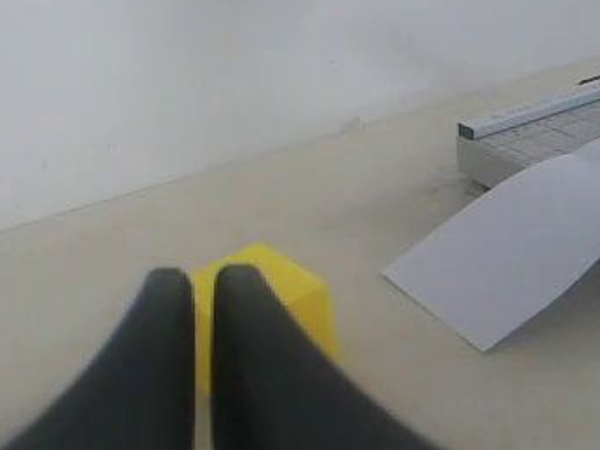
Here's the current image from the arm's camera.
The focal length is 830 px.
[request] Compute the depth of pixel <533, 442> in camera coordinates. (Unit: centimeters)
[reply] ~42.5 centimeters.
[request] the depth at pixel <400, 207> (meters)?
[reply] ~0.632 meters.
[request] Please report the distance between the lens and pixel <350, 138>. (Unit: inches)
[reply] ~29.6 inches.
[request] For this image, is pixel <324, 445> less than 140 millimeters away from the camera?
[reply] Yes.
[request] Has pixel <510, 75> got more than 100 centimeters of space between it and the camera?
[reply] No.
